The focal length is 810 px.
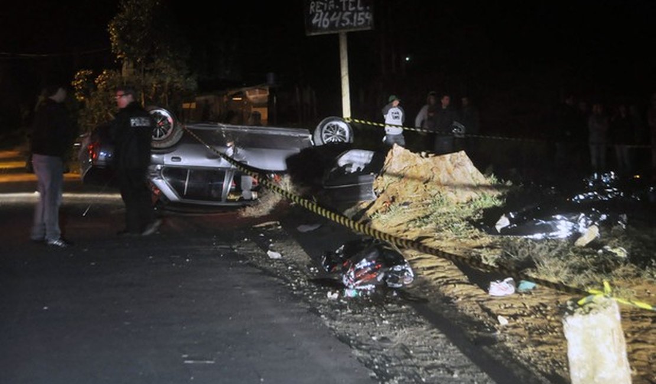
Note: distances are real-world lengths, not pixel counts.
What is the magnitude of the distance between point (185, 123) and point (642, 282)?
726 cm

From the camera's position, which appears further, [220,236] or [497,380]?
[220,236]

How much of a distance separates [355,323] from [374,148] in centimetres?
838

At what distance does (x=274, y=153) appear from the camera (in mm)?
12156

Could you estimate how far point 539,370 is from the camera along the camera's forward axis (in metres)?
5.39

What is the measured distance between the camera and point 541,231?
337 inches

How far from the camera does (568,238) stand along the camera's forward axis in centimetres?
847

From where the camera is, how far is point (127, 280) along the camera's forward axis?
7.68 metres

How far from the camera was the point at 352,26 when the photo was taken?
13242 millimetres

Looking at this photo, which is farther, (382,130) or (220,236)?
(382,130)

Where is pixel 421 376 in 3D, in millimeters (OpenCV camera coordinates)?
(617, 1212, 5309)

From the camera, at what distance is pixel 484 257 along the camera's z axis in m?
7.93

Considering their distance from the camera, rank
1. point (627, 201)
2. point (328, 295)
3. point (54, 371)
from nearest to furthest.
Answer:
point (54, 371), point (328, 295), point (627, 201)

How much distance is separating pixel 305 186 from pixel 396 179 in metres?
1.54

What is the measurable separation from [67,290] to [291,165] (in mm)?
5460

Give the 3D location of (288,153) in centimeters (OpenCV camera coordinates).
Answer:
(-60, -59, 1223)

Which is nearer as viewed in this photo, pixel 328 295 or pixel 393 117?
pixel 328 295

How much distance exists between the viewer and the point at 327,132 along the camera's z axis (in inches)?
498

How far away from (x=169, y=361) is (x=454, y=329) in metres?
2.23

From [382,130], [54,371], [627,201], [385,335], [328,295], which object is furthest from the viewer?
[382,130]

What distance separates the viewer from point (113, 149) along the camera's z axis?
10.2 m

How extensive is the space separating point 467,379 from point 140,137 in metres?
5.62

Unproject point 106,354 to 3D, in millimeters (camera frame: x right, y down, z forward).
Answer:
(-1523, 1118, 5535)
